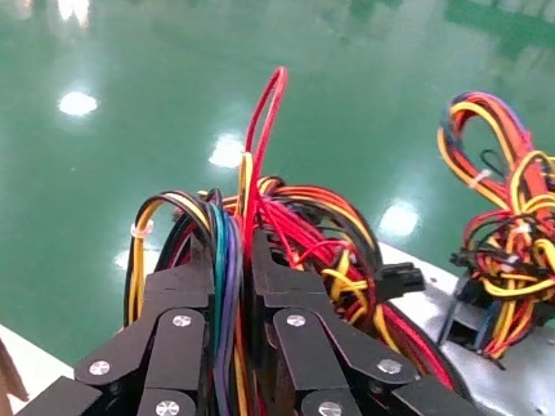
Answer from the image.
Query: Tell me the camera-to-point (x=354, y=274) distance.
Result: 0.25 meters.
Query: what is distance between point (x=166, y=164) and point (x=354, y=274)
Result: 1.91 meters.
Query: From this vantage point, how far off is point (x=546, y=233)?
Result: 0.29 meters.
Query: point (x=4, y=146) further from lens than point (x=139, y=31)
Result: Nope.
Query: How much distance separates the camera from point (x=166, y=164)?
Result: 2.10 meters.
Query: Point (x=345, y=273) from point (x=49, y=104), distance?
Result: 2.26 meters.
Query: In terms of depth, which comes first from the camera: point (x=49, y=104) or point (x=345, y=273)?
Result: Point (x=345, y=273).
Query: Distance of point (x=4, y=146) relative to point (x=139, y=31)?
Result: 1.22 meters.
